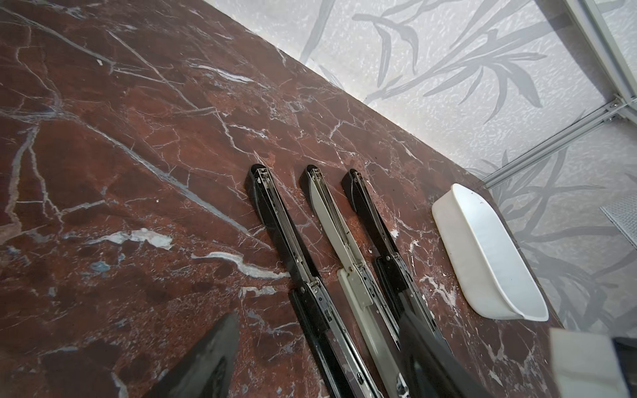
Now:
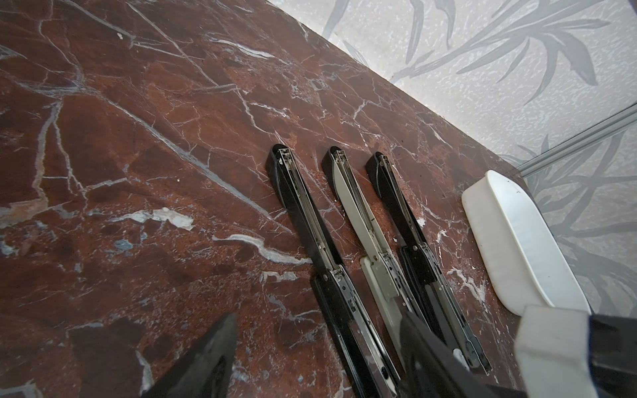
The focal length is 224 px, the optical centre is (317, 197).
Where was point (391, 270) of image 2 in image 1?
[365, 280]
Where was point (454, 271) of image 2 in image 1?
[426, 278]
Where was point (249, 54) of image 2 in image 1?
[228, 79]
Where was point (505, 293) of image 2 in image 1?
[473, 297]
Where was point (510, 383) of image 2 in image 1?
[481, 383]
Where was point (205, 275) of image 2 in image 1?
[184, 293]
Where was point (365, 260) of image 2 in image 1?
[342, 271]
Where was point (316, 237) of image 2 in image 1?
[293, 251]
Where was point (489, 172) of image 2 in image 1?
[454, 185]
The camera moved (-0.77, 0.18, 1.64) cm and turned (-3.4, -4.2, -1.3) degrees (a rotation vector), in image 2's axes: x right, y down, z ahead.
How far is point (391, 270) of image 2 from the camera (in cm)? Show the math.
Same point in image 1: (365, 280)
Lens distortion: small
Corrected for the turn = (365, 280) rotated by (3.4, 4.2, 1.3) degrees = (380, 268)
Parallax in x = 380 − 391 = -11 px
Pixels from centre = 380 − 317 = 63 px
Depth = (focal length × move right − pixels from centre × move ahead) ÷ parallax = (224 × (-0.77) − 63 × 1.64) ÷ (-11) = (-172.48 − 103.32) ÷ (-11) = -275.8 ÷ (-11) = 25.1 cm
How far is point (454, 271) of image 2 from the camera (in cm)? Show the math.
Same point in image 1: (426, 278)
Lens distortion: small
Corrected for the turn = (426, 278) rotated by (3.4, 4.2, 1.3) degrees = (443, 269)
Parallax in x = 443 − 454 = -11 px
Pixels from centre = 443 − 317 = 126 px
Depth = (focal length × move right − pixels from centre × move ahead) ÷ parallax = (224 × (-0.77) − 126 × 1.64) ÷ (-11) = (-172.48 − 206.64) ÷ (-11) = -379.12 ÷ (-11) = 34.5 cm
